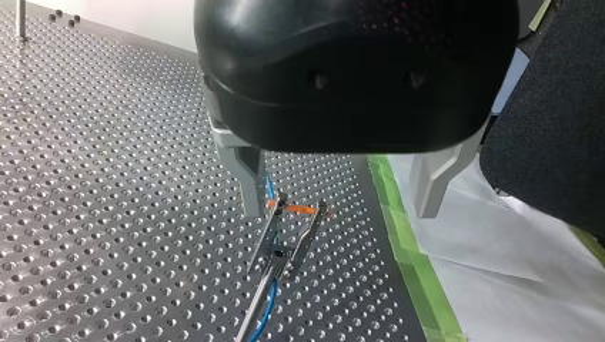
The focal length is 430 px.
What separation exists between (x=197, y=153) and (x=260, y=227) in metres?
0.15

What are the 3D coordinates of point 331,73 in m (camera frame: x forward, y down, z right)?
(0.078, -0.020, 0.004)

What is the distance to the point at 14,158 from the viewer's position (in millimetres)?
438

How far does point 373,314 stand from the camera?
0.43m

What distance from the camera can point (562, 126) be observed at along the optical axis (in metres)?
0.78

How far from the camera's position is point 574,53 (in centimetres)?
74.1

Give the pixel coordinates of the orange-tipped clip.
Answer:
(301, 241)

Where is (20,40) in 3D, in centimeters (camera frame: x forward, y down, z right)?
(63.6, -21.2, -42.1)

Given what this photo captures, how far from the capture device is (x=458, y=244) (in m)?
0.61

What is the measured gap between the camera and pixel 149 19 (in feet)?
2.92

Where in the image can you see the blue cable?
[267,318]

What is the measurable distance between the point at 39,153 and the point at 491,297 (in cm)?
54.2

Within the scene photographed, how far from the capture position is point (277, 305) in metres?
0.40

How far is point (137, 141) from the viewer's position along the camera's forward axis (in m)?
0.54

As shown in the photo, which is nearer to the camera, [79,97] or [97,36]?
[79,97]

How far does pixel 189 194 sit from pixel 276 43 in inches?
17.16

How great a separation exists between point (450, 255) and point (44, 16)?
0.75 m

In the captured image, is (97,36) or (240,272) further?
(97,36)

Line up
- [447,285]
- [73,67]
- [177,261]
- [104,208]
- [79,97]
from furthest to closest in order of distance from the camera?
[73,67] → [79,97] → [447,285] → [104,208] → [177,261]
